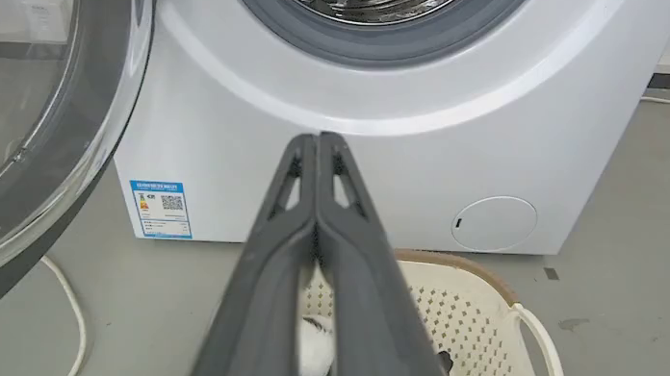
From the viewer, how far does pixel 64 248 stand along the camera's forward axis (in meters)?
0.69

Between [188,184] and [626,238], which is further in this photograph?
[626,238]

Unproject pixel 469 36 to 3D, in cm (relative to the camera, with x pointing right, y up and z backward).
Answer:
(14.1, 15.9, -47.9)

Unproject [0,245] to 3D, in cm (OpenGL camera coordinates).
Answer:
(-18.9, -3.3, -26.7)

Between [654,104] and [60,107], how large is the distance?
3.950ft

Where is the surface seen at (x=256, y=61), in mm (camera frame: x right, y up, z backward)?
(-86, 137, -499)

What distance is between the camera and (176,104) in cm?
51.7

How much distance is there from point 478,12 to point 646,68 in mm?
190

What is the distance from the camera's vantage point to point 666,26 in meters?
0.45

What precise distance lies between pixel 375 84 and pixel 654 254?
55.7 centimetres

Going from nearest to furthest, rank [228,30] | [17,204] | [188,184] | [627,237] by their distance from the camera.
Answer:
1. [17,204]
2. [228,30]
3. [188,184]
4. [627,237]

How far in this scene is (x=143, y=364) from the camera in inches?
22.90

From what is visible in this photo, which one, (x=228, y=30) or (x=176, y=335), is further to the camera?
(x=176, y=335)

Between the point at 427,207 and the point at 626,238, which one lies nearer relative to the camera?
the point at 427,207

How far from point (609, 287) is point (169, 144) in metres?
0.64

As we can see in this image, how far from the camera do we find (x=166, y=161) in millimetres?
575

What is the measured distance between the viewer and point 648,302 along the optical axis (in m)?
0.69

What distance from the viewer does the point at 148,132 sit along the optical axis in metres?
0.55

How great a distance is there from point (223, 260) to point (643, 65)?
57.3cm

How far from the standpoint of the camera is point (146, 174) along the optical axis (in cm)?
59.1

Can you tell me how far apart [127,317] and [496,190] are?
19.53 inches

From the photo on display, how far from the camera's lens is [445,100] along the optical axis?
20.85 inches

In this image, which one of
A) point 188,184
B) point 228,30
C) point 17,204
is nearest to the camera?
point 17,204
